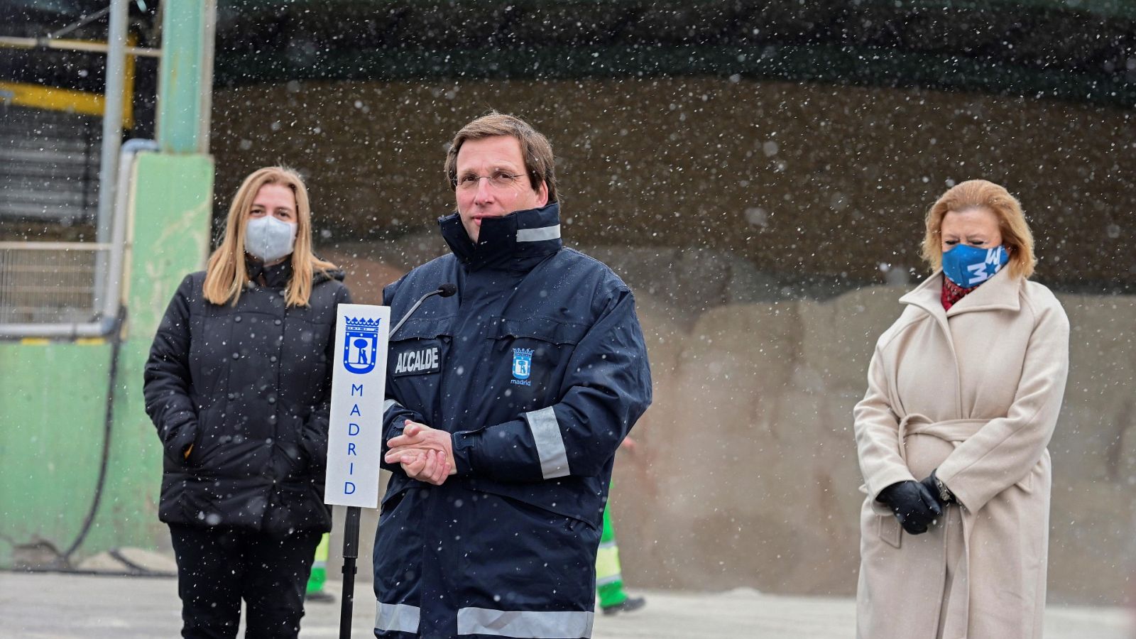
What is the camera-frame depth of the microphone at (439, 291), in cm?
567.6
